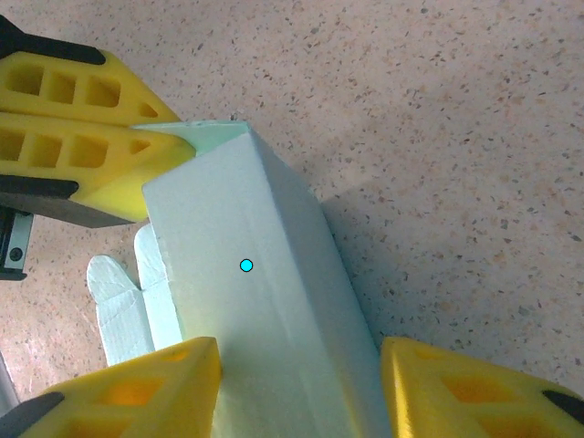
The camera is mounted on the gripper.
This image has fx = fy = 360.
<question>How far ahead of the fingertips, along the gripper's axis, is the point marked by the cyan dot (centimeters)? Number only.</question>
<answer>1.3</answer>
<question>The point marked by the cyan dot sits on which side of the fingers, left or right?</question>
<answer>left</answer>
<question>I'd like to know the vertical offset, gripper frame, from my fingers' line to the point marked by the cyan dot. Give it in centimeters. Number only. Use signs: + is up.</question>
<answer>+1.9</answer>
